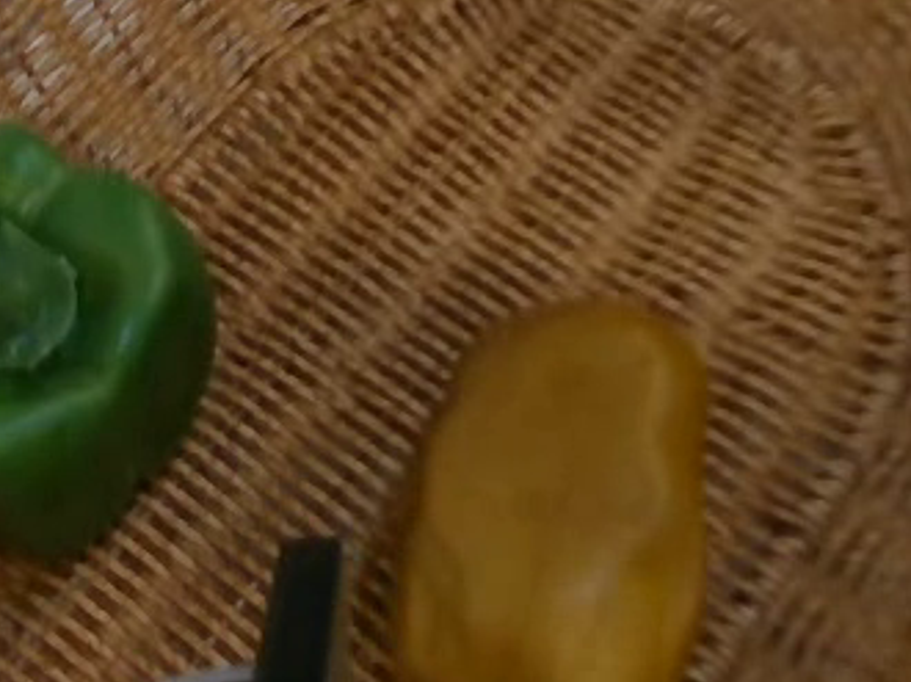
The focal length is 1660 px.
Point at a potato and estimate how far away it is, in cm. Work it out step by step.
Position in the image: (561, 534)
Endpoints: (407, 513), (705, 554)
Span in the image = sqrt((705 - 407)^2 + (554 - 513)^2) = 301 px
Real span: about 5.4 cm
Depth = focal length * real span / span in the image = 1660 * 5.4 / 301 = 29.8 cm
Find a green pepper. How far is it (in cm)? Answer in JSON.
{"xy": [9, 327], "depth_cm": 30.9}
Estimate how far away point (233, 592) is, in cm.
35.2
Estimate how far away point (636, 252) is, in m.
0.385
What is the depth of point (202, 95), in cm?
41.2
